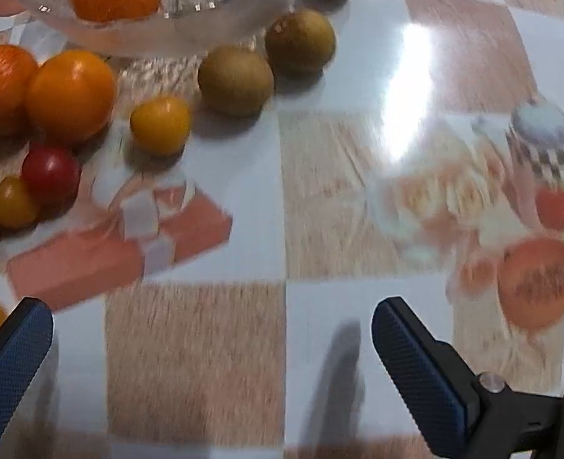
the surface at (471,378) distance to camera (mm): 76
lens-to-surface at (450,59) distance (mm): 148
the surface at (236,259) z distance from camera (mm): 134
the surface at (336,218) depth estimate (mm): 138
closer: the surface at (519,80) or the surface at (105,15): surface at (105,15)
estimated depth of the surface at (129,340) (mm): 128
